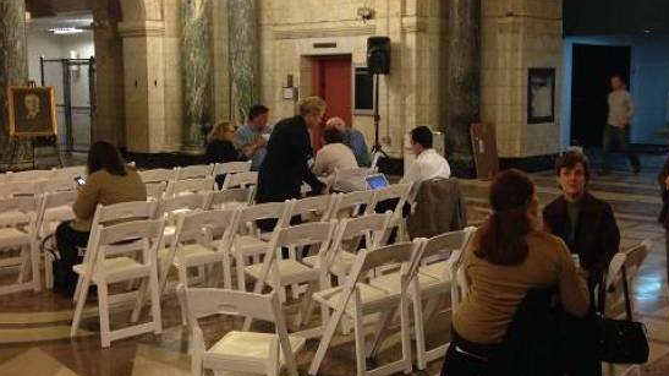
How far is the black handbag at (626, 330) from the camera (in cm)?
338.9
